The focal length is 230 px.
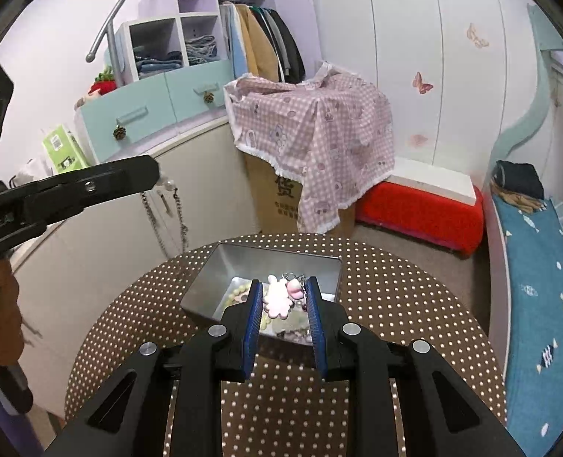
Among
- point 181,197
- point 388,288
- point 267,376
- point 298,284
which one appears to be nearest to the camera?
point 298,284

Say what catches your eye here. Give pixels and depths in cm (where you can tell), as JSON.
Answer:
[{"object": "pink charm", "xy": [277, 299], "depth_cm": 11.6}, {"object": "polka-dot round table", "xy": [397, 301], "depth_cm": 23.6}, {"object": "metal tin", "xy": [212, 282], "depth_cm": 24.9}, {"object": "pearl-tipped chain", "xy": [181, 216]}, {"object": "red bench", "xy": [419, 212], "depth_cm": 107.6}]

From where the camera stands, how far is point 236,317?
8.7 cm

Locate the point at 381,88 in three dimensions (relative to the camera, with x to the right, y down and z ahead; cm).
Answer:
(59.8, -84.6, 108.9)

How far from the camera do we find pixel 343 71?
108.8cm

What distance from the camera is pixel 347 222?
4.065ft

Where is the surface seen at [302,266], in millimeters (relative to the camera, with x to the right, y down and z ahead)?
(22, 41, 240)

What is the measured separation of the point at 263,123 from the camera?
85.2 centimetres

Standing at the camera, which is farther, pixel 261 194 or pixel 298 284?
pixel 261 194

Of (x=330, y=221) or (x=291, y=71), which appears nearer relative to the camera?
(x=330, y=221)

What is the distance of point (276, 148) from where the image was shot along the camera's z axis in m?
0.86

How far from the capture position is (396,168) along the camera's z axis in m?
1.15

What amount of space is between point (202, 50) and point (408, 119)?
120.5 cm

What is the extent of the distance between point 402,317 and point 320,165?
0.62m

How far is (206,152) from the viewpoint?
902 mm

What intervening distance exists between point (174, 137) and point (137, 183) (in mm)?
926

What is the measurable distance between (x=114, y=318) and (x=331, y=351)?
0.35 meters

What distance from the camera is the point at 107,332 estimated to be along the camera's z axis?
0.789 feet
